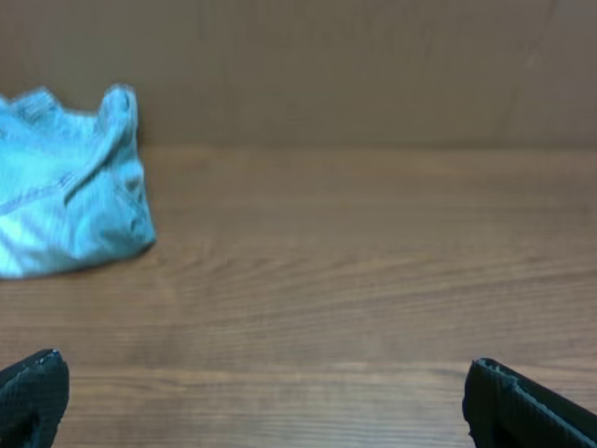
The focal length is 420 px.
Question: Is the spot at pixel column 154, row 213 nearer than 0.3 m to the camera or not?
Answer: No.

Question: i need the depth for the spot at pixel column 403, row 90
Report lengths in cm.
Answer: Depth: 57.0 cm.

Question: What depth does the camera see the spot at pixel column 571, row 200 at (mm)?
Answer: The depth is 527 mm.

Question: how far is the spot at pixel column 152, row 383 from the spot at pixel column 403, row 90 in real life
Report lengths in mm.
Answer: The distance is about 477 mm.

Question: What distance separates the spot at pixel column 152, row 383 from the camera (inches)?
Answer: I'd estimate 10.7 in.

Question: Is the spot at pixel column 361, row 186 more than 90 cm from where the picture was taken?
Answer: No.

